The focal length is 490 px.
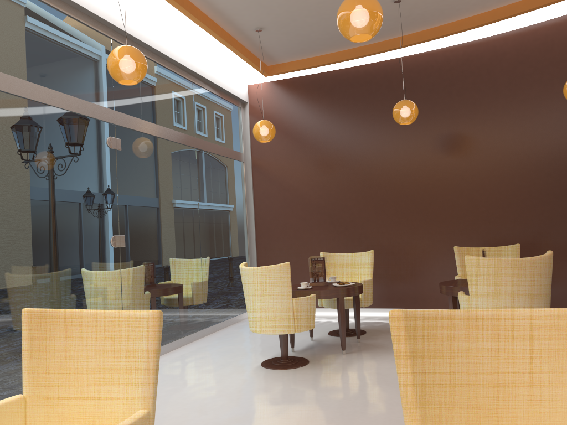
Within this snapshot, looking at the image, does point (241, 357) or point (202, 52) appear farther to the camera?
point (202, 52)

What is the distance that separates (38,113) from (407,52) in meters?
5.26

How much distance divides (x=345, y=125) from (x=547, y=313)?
628cm

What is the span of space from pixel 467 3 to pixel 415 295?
3947 mm

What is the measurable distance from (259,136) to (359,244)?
237 centimetres

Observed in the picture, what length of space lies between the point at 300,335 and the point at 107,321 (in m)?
4.35

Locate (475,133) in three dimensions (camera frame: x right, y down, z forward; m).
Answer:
(2.64, -1.09, 6.74)

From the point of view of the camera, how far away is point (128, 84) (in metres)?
3.83

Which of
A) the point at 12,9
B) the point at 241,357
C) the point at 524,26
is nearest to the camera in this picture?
the point at 12,9

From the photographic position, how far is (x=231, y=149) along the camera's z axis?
762 centimetres

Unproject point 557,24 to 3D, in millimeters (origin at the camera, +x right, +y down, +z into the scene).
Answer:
(3435, -2354, 6148)

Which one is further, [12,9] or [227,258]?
[227,258]

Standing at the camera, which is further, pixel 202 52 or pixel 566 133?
pixel 202 52

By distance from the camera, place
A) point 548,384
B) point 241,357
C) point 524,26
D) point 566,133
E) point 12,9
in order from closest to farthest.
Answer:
1. point 548,384
2. point 12,9
3. point 241,357
4. point 566,133
5. point 524,26

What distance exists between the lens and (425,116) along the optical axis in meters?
7.08

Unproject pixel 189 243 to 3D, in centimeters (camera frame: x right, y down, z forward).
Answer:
(-120, 40, 624)

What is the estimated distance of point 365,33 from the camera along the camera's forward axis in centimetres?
309

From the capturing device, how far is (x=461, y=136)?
269 inches

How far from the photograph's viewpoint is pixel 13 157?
3.85 metres

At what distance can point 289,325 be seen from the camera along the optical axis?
14.9 feet

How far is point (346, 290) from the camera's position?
512 cm

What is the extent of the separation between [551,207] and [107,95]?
542cm

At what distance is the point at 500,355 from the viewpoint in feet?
5.12
